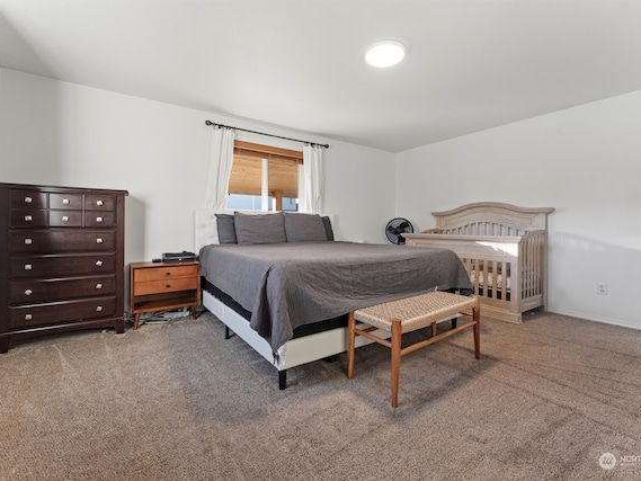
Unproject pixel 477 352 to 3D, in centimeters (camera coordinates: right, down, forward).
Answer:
(110, 78, 212)

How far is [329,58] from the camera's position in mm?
2323

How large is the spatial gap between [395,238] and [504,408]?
343cm

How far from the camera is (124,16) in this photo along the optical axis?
191 cm

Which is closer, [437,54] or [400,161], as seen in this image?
[437,54]

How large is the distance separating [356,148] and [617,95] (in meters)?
2.98

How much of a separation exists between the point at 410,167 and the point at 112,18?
420 cm

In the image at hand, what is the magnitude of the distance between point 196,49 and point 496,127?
359cm

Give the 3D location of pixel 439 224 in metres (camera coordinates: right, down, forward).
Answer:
(1.78, -0.24, 4.50)

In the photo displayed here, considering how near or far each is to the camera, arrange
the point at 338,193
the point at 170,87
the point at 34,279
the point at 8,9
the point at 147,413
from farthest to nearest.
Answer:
the point at 338,193, the point at 170,87, the point at 34,279, the point at 8,9, the point at 147,413

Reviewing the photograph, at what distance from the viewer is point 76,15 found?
1.90m

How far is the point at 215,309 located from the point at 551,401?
8.08 ft

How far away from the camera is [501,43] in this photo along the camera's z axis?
6.94ft

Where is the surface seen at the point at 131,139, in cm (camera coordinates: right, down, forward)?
(-189, -102, 305)

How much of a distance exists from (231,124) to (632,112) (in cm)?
412

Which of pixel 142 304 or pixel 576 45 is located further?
pixel 142 304

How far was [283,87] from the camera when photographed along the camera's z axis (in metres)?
2.82

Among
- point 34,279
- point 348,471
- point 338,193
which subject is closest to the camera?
point 348,471

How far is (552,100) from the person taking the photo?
307 centimetres

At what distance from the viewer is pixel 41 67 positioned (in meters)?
2.52

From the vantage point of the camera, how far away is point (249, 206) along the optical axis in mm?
3840

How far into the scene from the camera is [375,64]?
7.81ft

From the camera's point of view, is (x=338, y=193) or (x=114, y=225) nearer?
(x=114, y=225)
